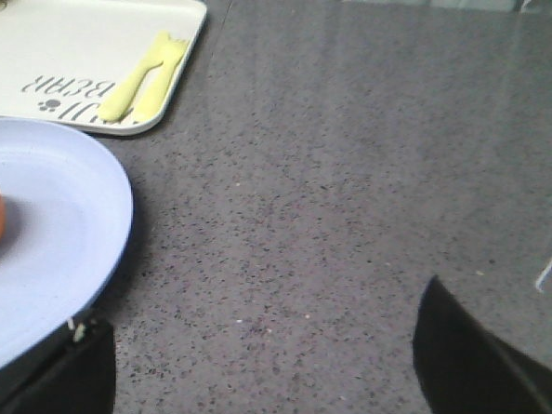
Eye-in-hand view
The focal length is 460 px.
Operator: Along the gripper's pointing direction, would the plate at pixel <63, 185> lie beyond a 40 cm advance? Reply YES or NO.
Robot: NO
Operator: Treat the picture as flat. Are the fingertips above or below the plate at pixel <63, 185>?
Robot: below
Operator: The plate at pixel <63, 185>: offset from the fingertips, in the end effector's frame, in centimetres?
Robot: left 14.7 cm, then down 3.2 cm, then forward 23.4 cm
